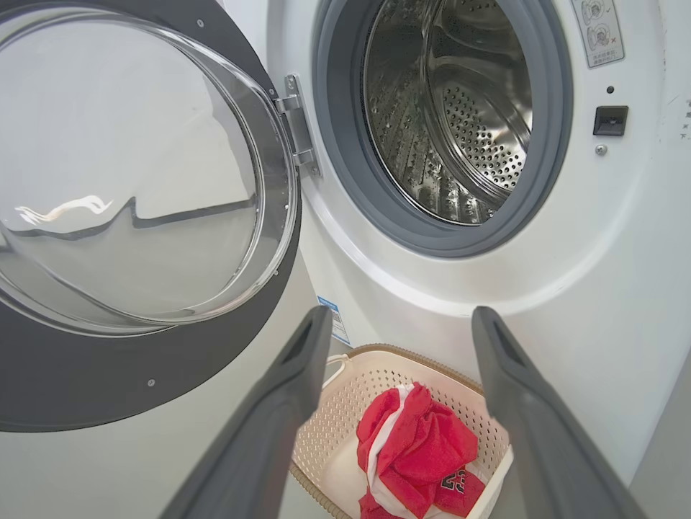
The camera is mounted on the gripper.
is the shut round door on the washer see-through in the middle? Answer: The middle is see-through, but the door is open, not shut.
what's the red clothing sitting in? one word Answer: Basket
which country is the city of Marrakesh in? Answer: Marrakesh is in Morocco.
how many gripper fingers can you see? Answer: There are two gripper fingers in view.
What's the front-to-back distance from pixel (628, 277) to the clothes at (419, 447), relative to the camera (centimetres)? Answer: Approximately 14.5 centimeters
